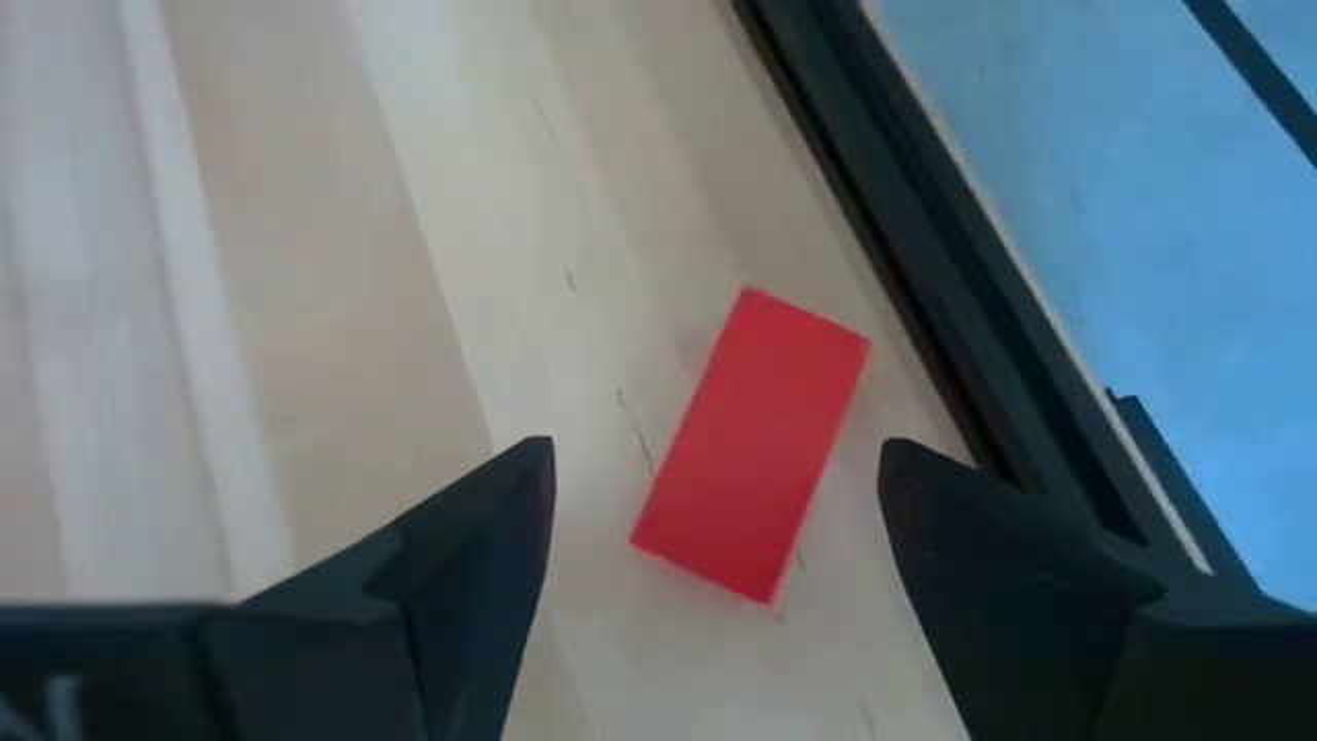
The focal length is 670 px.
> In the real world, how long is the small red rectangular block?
56 mm
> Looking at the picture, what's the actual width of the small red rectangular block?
29 mm
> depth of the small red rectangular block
132 mm
